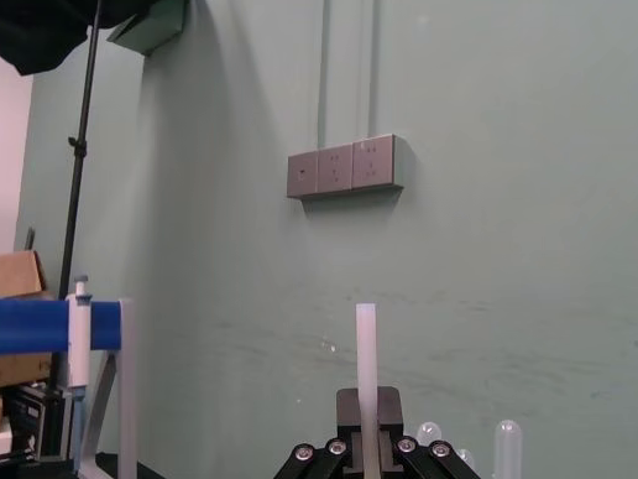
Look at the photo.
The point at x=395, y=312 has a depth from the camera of 823 millimetres.
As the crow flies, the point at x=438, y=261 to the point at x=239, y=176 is 586 millimetres.
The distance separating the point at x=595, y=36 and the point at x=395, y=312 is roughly 504 millimetres.
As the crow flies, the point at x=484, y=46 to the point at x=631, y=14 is 205 millimetres.
